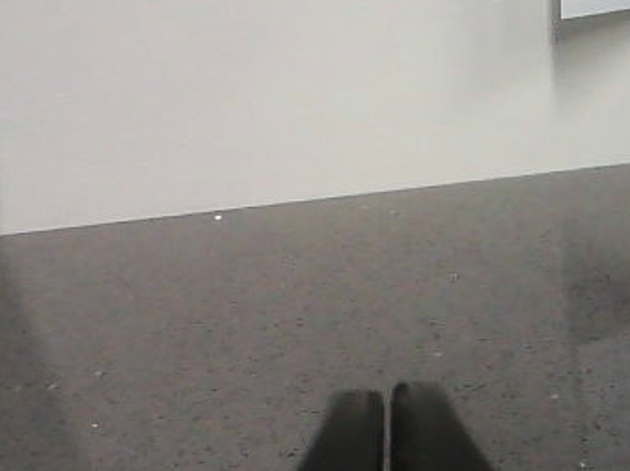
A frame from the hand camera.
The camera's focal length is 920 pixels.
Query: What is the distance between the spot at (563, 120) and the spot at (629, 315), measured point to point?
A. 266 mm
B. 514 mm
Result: A
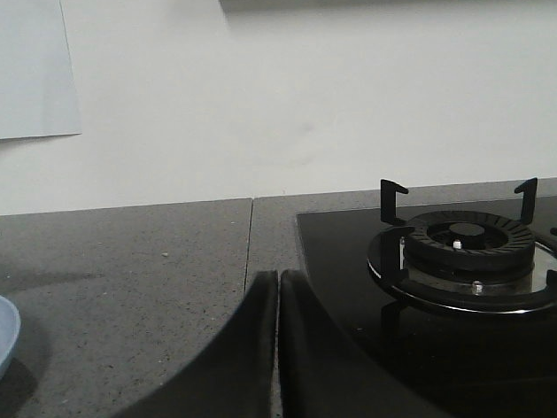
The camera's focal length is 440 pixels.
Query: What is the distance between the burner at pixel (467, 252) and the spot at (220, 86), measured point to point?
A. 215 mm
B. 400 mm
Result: B
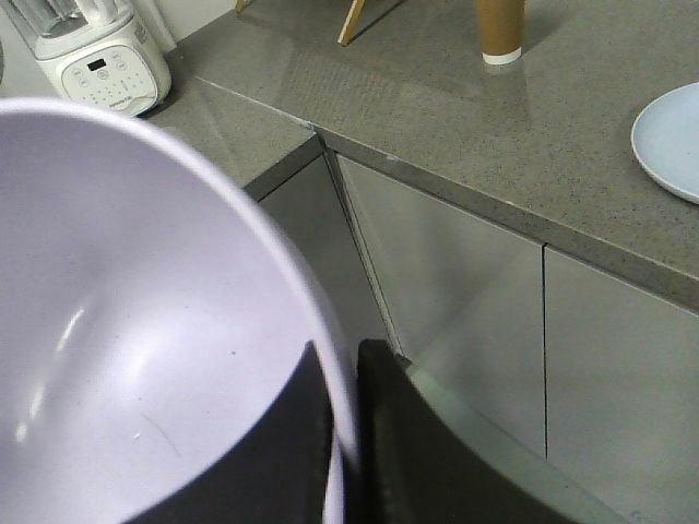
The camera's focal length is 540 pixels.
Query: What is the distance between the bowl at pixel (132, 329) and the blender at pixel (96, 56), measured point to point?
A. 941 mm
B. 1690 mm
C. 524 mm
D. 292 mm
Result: A
